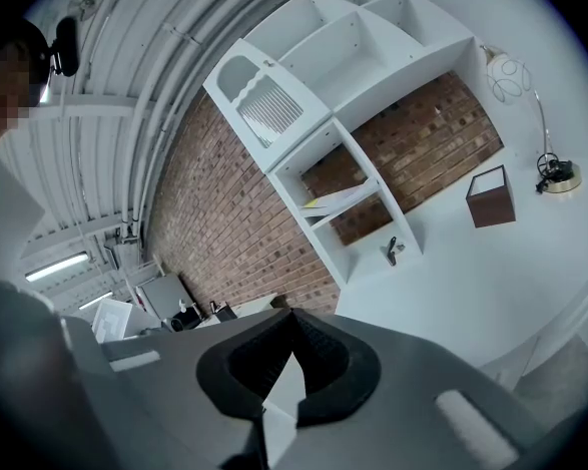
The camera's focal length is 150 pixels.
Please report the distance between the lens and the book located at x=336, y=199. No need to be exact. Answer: 0.49 metres
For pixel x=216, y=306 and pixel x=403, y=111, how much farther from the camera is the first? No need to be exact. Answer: 1.12 metres
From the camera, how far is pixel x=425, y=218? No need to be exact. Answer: 0.48 metres
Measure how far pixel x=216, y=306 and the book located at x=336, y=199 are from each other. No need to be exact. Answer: 1.83 metres
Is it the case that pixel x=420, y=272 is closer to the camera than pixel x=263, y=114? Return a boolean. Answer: True
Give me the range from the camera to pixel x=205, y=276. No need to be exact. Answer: 1.51 metres
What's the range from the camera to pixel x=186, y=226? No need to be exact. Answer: 1.41 metres
